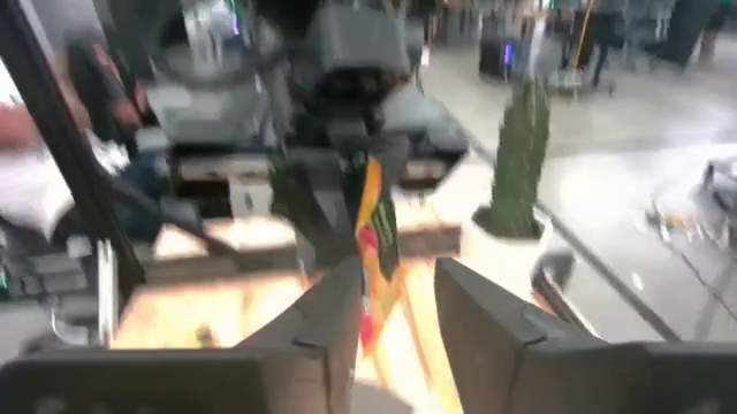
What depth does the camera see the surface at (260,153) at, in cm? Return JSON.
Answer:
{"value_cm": 21.0}
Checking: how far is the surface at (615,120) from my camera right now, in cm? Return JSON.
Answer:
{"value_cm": 378.9}
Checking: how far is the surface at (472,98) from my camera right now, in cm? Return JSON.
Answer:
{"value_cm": 442.5}
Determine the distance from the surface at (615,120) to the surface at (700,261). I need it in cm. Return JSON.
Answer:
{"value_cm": 231.5}
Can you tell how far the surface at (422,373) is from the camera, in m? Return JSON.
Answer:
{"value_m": 0.536}
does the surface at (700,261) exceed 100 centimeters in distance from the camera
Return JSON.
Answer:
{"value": true}
